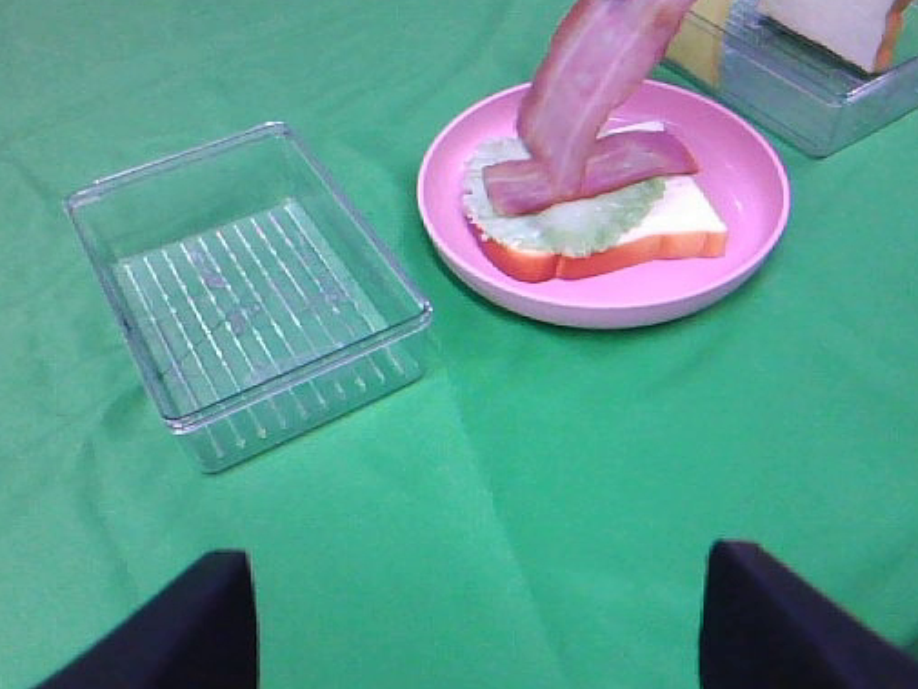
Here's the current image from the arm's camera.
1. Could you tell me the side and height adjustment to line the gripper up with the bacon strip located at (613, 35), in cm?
Adjust 7.0 cm right and 7.0 cm up.
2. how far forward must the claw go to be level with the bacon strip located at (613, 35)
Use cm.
Around 35.1 cm to go.
